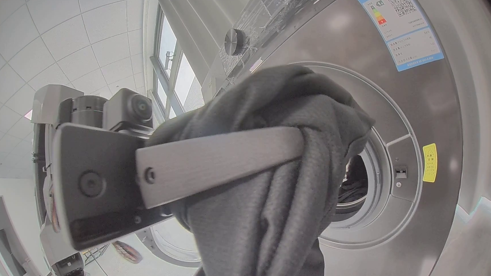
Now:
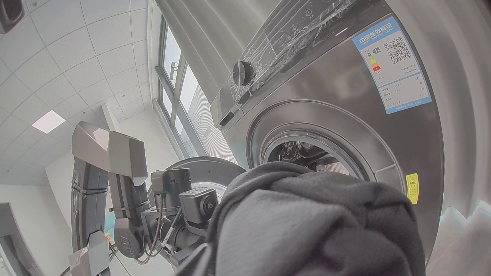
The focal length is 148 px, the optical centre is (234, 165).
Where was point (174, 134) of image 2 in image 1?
hidden
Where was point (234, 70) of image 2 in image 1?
[226, 39]
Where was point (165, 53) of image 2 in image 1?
[160, 43]
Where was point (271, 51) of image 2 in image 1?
[265, 12]
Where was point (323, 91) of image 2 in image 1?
[324, 50]
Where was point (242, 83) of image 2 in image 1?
[234, 52]
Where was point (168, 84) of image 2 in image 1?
[163, 74]
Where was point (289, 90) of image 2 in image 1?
[286, 52]
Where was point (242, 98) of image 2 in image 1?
[234, 69]
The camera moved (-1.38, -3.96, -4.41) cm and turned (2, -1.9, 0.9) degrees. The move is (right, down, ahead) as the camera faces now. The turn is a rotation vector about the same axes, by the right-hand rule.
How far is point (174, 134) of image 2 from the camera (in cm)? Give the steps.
Same point in image 1: hidden, so can't triangulate
Depth by eye ≈ 372.9 cm
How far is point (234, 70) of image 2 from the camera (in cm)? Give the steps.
Same point in image 1: (226, 39)
Lens distortion: too large to triangulate
Depth by eye ≈ 32.1 cm
